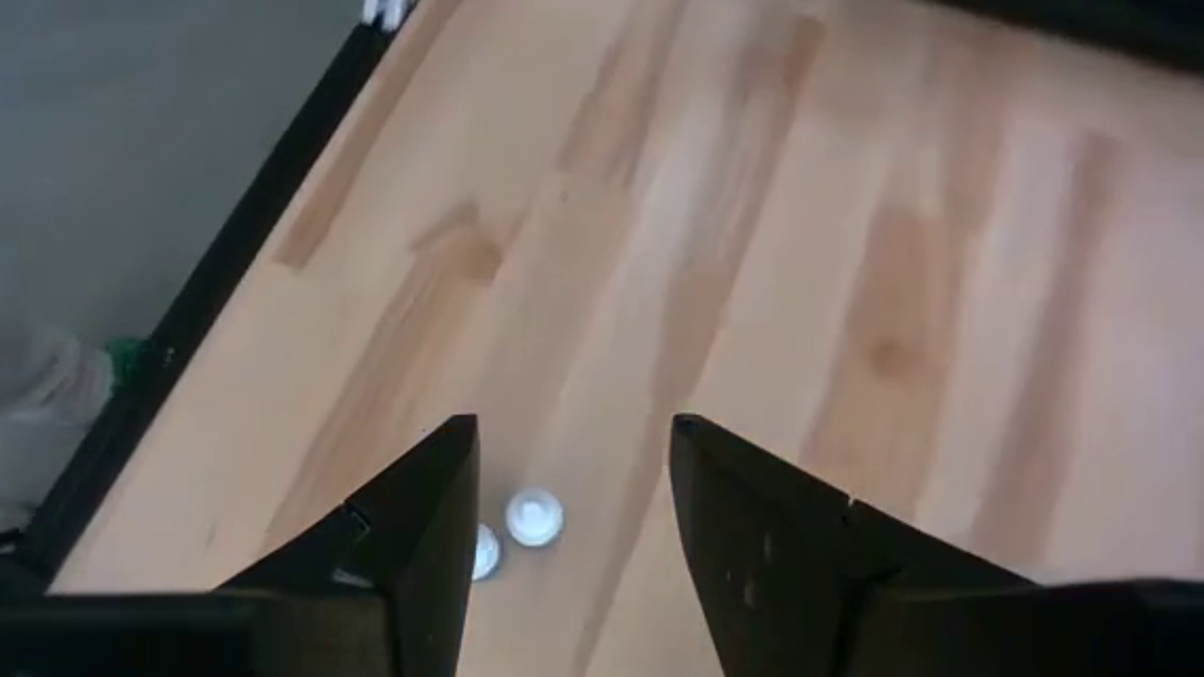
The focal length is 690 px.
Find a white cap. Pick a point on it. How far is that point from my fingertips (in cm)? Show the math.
Where the fingertips would meet: at (588, 454), depth ≈ 10.9 cm
White cap: at (534, 506), depth ≈ 20.4 cm
Ahead = object depth − fingertip depth = 20.4 − 10.9 = 9.5 cm
Right of the fingertips ≈ -0.7 cm
Down from the fingertips ≈ 3.2 cm
Total distance = √(ahead² + right² + down²) = √(9.5² + (-0.7)² + 3.2²) = 10.0 cm
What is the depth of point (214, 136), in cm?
129.8
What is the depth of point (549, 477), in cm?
25.4
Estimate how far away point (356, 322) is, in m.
0.28
